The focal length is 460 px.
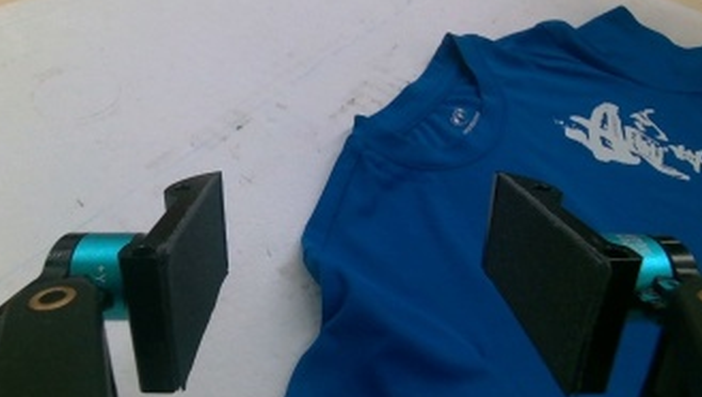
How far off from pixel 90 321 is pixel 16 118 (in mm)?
249

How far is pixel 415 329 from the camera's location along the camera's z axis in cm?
19.5

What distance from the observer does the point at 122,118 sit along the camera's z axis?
0.848ft

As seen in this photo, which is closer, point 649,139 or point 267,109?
point 267,109

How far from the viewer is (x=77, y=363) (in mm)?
53

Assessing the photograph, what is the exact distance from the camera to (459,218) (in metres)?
0.246

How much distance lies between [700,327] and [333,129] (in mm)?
231

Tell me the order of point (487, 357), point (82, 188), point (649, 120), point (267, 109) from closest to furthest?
point (487, 357) → point (82, 188) → point (267, 109) → point (649, 120)

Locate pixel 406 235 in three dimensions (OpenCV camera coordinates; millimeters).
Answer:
(27, 19, 233)

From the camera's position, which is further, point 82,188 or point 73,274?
point 82,188

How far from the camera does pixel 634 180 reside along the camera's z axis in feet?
0.950

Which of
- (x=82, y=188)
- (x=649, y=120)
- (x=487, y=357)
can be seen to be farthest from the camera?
(x=649, y=120)

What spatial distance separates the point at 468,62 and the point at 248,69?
0.152 m

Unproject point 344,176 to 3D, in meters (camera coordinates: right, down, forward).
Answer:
(-0.004, -0.012, 0.243)

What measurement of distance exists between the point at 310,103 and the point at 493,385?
0.189m

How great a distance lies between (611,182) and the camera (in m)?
0.285

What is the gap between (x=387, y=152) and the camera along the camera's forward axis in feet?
0.830

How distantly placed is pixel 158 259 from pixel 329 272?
0.137m

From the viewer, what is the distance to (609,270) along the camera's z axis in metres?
0.076

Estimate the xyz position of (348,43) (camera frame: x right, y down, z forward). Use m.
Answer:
(-0.002, -0.114, 0.343)

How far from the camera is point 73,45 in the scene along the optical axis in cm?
29.5

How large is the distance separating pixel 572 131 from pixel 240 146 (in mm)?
214

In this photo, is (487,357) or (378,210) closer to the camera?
(487,357)
